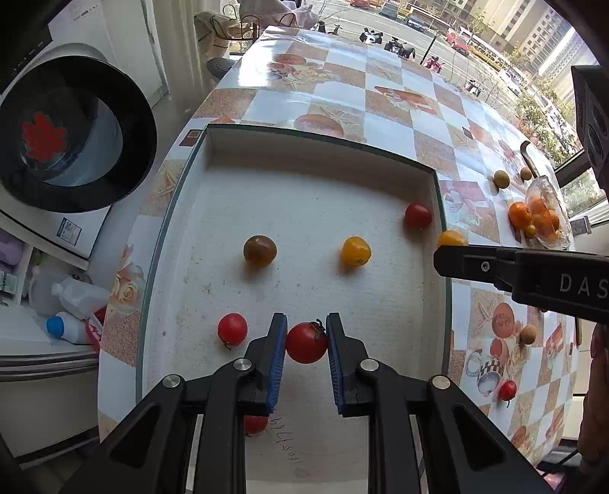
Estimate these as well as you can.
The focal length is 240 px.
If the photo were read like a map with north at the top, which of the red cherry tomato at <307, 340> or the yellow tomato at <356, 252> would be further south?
The red cherry tomato.
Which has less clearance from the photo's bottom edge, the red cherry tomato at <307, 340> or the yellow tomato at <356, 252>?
The red cherry tomato.
